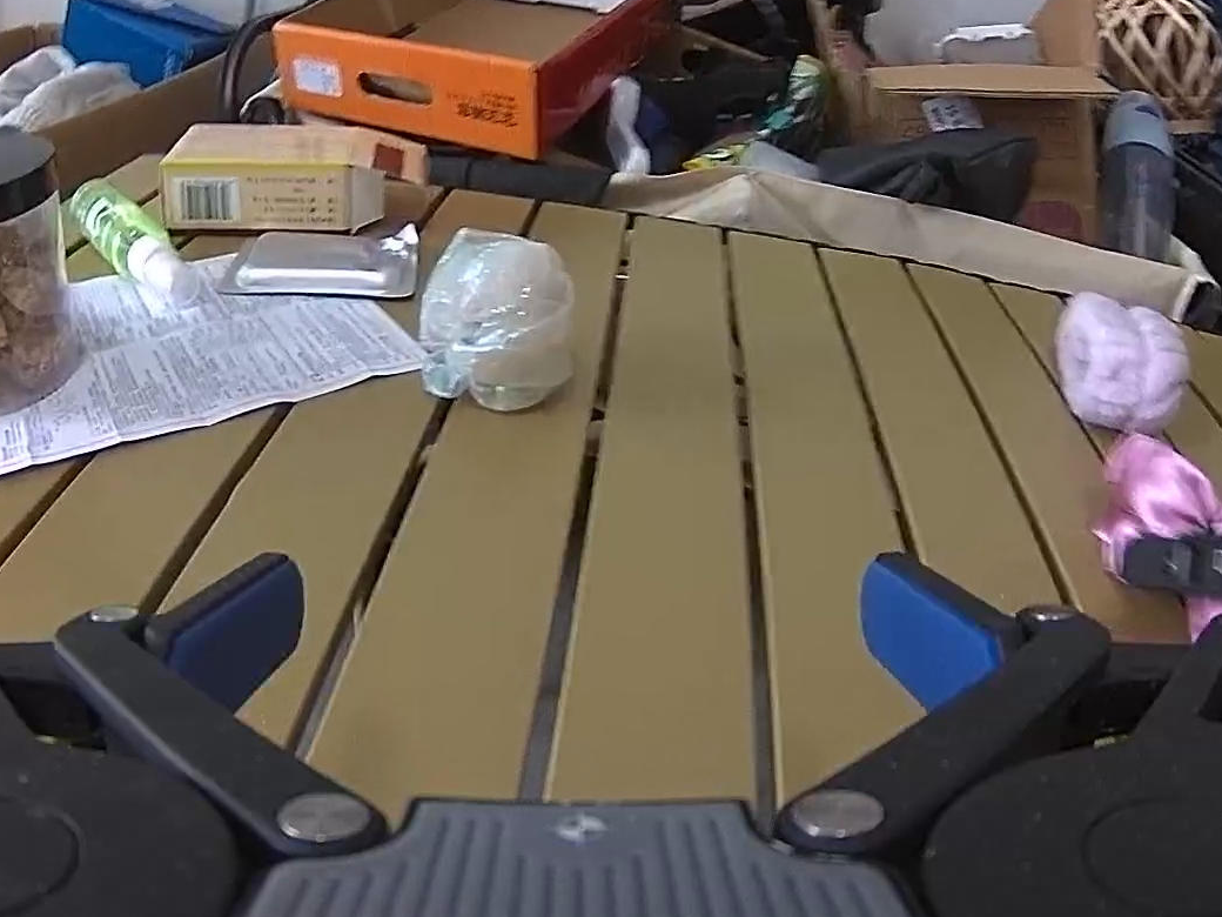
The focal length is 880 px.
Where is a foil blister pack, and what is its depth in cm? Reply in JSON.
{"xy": [320, 265], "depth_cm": 41.8}
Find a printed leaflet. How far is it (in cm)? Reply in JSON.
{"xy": [167, 370], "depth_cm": 33.6}
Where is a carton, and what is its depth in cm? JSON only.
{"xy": [284, 182], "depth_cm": 45.1}
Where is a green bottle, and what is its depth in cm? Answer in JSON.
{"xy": [120, 229], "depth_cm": 39.5}
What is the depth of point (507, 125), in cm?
57.8
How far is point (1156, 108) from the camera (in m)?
0.676
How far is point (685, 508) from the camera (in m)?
0.305
